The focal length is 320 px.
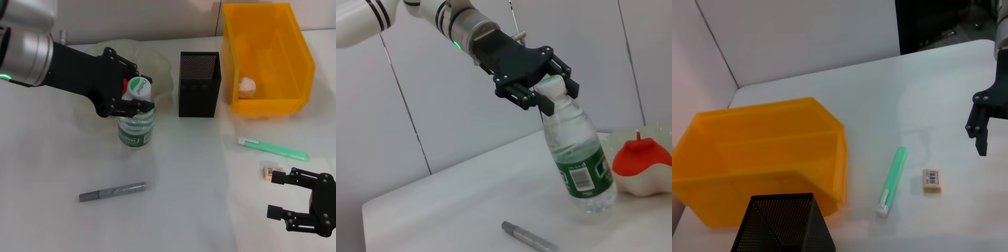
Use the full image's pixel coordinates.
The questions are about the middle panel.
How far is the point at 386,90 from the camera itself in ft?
2.819

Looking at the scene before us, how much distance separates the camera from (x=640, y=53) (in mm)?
672

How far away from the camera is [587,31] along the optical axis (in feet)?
2.538

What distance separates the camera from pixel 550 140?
39.1cm

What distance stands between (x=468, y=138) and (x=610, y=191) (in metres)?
0.626

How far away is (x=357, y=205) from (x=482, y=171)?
1.128 feet

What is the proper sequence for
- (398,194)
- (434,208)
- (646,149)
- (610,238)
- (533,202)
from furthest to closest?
(398,194) → (434,208) → (533,202) → (646,149) → (610,238)

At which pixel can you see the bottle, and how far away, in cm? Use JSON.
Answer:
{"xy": [578, 158], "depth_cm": 37.7}

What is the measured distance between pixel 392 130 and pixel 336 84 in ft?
0.577

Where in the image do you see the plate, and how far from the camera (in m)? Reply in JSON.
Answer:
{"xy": [637, 183], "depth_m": 0.425}

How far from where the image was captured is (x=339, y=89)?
0.812m

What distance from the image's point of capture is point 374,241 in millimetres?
577

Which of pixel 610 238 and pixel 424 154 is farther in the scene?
pixel 424 154

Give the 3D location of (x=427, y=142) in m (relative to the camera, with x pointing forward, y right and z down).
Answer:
(0.917, -0.232, 0.047)

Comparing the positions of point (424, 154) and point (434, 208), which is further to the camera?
point (424, 154)

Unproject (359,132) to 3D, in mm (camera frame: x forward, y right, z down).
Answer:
(838, -387, 14)

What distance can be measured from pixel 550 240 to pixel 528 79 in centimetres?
21.1

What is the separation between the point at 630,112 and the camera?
0.753 m

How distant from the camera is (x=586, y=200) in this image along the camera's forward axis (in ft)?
1.305
